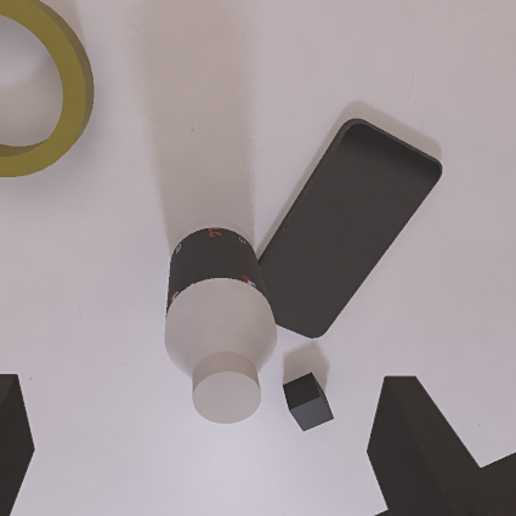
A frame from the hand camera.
How far must the jaws travel forward to reach the level of the cube? No need to be exact. Answer in a sentence.
The approach-axis offset between the TCP and the cube is 18 centimeters.
The phone closer than 39 centimeters to the fingertips?
Yep
Where is pixel (x=391, y=98) vertically relative to where my hand is pointing, in the wrist camera image? No need to be exact. Answer in a sentence.
Aligning the fingers with pixel (x=391, y=98), as seen in the wrist camera, takes a vertical move of 3 centimeters up.
How far do I shift left or right to line up with the cube? No need to be exact. Answer in a sentence.
The side-to-side move that centers the gripper on the cube is 8 centimeters to the right.
Where along the depth axis is pixel (x=391, y=98), counting from the camera? No need to be exact. Tell me briefly.
The camera is separated from pixel (x=391, y=98) by 27 centimeters.
From the jaws, how far left or right is the bottle? No need to be exact. Answer in a sentence.
I need to move sideways to line up with the bottle, and the move is 1 centimeter to the right.
